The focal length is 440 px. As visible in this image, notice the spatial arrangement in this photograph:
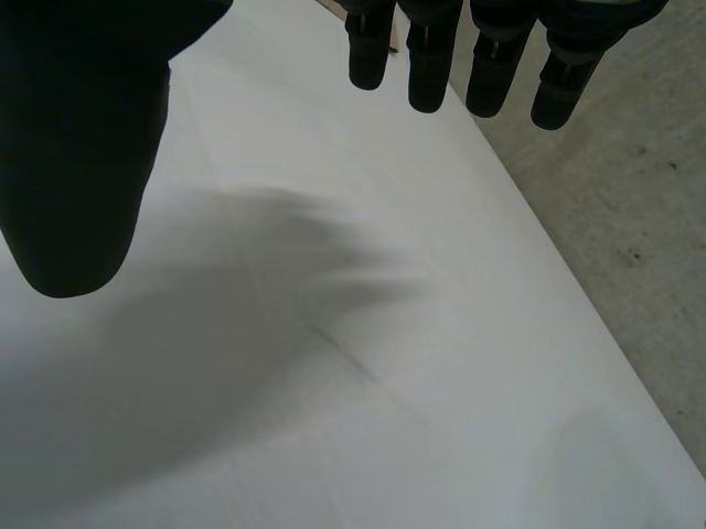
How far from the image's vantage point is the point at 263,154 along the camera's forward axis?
0.242 m

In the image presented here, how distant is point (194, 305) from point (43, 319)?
48mm

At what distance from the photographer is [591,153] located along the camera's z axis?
0.589 meters

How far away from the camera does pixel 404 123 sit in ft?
1.406

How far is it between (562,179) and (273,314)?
1.846ft

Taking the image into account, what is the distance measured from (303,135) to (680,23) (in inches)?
21.22

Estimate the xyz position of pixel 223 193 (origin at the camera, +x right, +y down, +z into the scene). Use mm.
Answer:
(-59, -32, 203)

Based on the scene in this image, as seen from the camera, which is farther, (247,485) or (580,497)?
(580,497)

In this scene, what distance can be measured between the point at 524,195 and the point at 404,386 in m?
0.518

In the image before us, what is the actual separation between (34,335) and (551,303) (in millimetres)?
444

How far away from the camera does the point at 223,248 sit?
7.29 inches

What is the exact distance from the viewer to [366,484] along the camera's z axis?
16.8 centimetres

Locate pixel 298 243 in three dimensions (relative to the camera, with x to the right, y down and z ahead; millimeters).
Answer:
(-26, -9, 221)

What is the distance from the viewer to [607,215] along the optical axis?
0.576 m

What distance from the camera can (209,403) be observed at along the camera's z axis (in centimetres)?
14.3

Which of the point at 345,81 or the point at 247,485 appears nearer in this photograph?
the point at 247,485

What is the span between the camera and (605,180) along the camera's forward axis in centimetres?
57.9

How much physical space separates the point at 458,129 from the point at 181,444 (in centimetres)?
54.0

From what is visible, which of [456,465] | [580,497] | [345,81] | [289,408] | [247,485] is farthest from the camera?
[345,81]

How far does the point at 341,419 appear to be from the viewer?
0.582 feet

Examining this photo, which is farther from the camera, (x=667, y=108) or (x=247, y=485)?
(x=667, y=108)

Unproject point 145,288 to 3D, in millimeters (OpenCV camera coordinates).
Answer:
(-71, 9, 150)

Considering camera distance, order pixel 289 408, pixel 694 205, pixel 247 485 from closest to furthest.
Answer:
pixel 247 485, pixel 289 408, pixel 694 205
